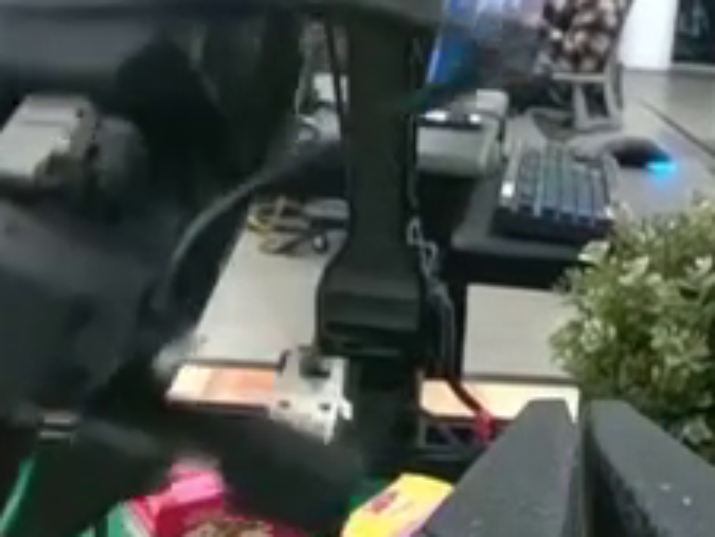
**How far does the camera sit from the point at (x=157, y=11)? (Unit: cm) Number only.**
23.7

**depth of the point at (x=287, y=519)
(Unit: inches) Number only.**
11.3

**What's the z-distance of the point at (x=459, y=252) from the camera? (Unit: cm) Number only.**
109.0

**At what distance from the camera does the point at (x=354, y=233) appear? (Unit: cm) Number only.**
66.1

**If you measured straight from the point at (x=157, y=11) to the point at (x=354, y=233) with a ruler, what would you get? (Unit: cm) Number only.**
42.8

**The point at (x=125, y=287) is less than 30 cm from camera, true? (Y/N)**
Y

